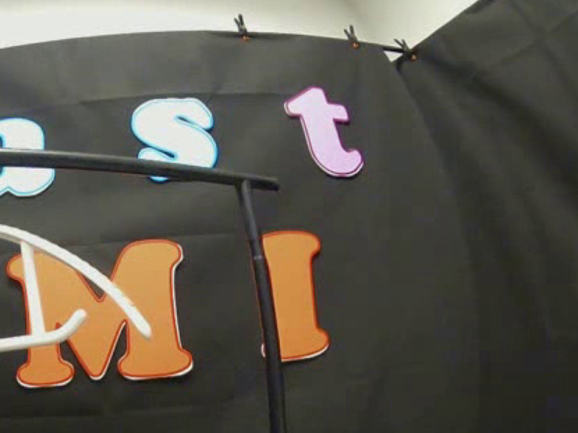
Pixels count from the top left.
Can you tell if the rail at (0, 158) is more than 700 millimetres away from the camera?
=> Nope.
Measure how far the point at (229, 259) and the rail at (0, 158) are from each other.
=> 678 millimetres.
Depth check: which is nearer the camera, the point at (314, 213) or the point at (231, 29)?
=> The point at (314, 213).
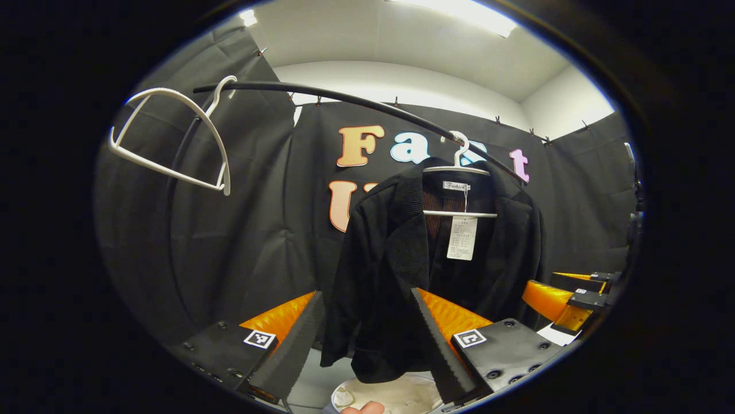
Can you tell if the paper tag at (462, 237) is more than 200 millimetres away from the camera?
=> Yep.
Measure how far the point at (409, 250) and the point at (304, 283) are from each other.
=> 912 millimetres.
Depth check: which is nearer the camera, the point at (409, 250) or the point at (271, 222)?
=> The point at (409, 250).
